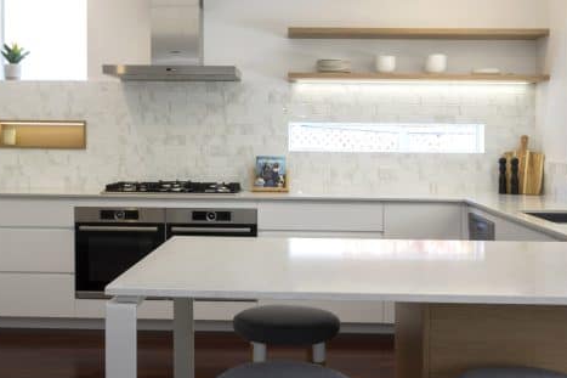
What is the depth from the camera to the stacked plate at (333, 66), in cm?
439.8
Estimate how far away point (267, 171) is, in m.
4.60
